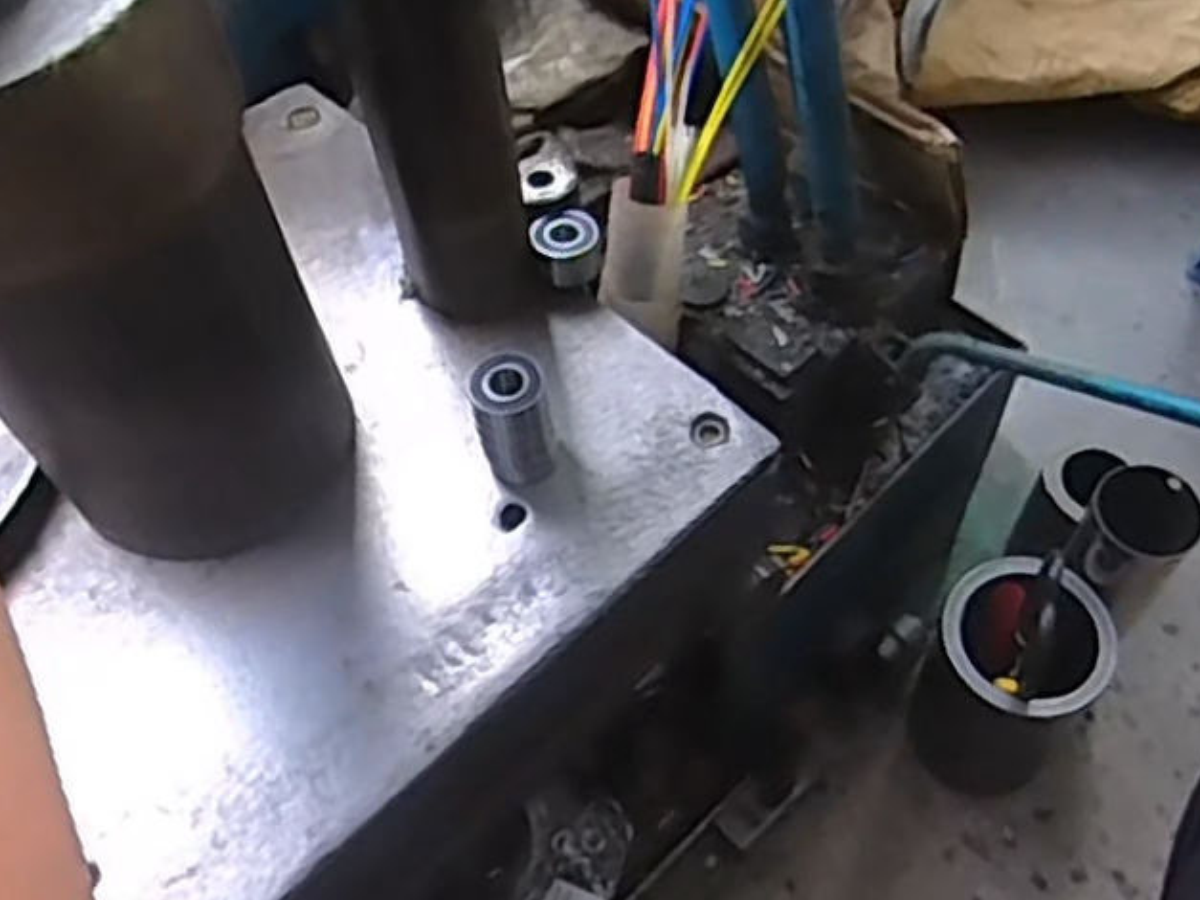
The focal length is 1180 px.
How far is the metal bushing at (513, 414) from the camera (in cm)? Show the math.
Opposite edges: (497, 354), (530, 487)
True span ≈ 6.3 cm
Apparent span = √((530 − 497)² + (487 − 354)²) = 137 px
Depth = focal length × true span / apparent span = 1180 × 6.3 / 137 = 54.3 cm
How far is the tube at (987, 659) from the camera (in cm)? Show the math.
Opposite edges: (1079, 576), (925, 769)
True span ≈ 18.4 cm
Apparent span = √((1079 − 925)² + (769 − 576)²) = 247 px
Depth = focal length × true span / apparent span = 1180 × 18.4 / 247 = 87.9 cm
